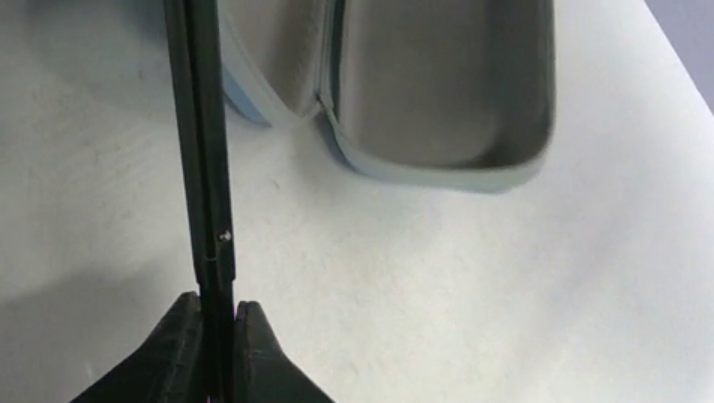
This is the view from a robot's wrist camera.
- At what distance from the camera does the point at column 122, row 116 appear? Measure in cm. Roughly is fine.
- about 20cm
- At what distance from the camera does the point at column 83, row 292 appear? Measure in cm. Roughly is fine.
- about 17cm
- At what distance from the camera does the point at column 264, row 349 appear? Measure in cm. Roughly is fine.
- about 11cm
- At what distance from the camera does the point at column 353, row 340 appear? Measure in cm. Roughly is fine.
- about 23cm
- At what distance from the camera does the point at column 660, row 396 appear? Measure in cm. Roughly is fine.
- about 34cm
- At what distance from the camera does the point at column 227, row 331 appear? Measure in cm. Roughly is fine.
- about 12cm
